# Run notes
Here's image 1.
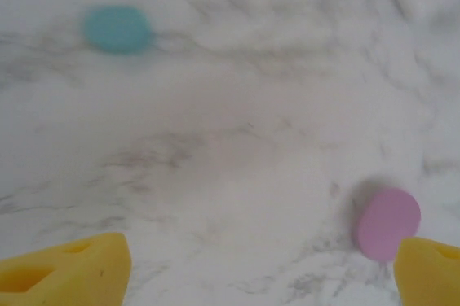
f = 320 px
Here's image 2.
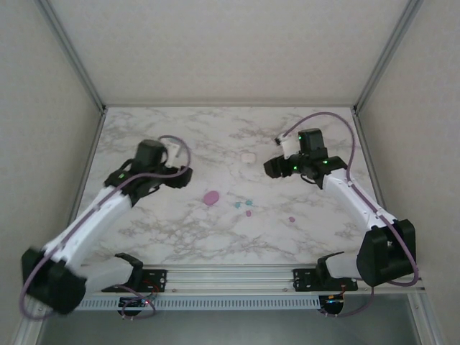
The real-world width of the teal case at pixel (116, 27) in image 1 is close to 5.9 centimetres.
